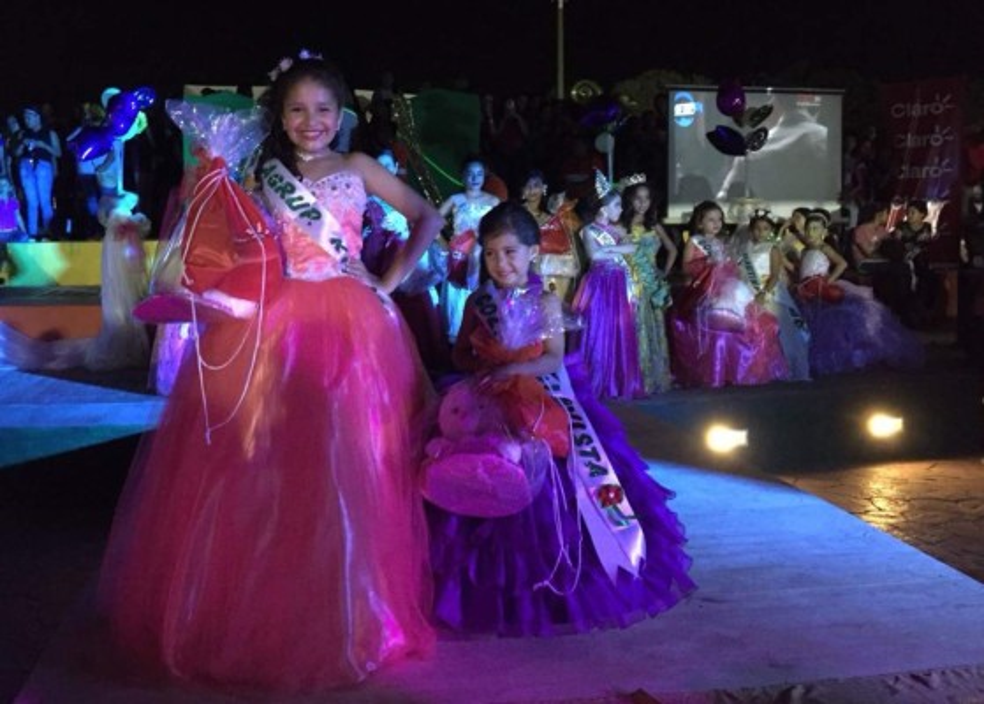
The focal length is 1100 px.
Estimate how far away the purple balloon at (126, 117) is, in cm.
895.3
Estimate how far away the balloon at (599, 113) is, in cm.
1089.1
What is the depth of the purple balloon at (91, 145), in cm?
868.8
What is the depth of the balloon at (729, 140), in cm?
1028.1
